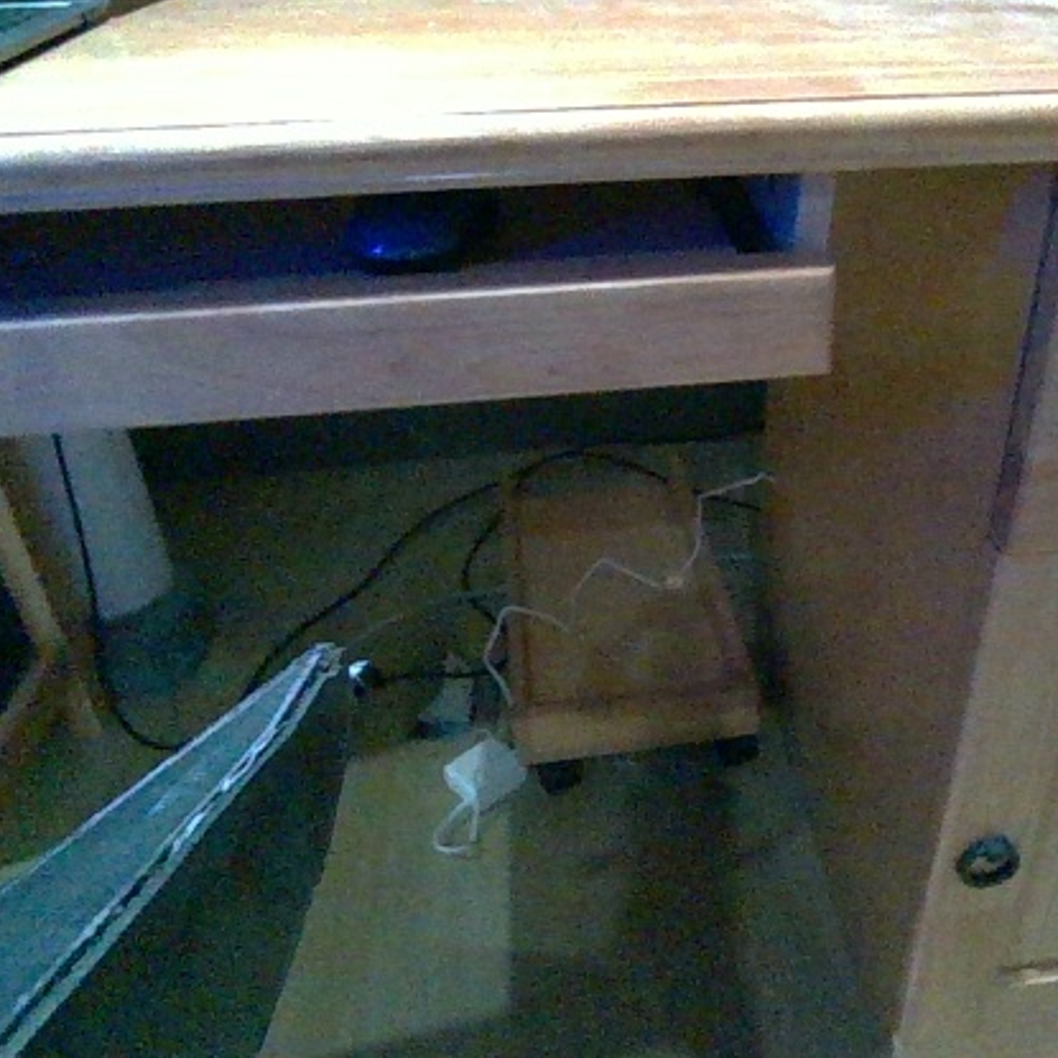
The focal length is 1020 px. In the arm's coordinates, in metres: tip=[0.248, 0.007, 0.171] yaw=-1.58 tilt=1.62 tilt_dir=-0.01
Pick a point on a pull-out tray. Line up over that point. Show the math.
Pull-out tray: at (342, 342)
Going straight down, the gripper lands at: (752, 771)
Error right in the picture ≈ -0.130 m
Error up in the picture ≈ 0.269 m
Picture right, in the arm's axes = (cos(yaw), sin(yaw)) = (cos(-1.58), sin(-1.58)) = (-0.009, -1.000)
Picture up, in the arm's axes = (-sin(yaw), cos(yaw)) = (1.000, -0.009)
Move = error right * picture right + error up * picture up = -0.130 * (-0.009, -1.000) + 0.269 * (1.000, -0.009) = (0.270, 0.128) m
Target = tip + move = (0.248, 0.007) + (0.270, 0.128) = (0.518, 0.135) m
Distance to move = sqrt(0.270^2 + 0.128^2) = 0.299 m
Lined up to begin with (within 0.02 m)? 0.299 >= 0.02, so no
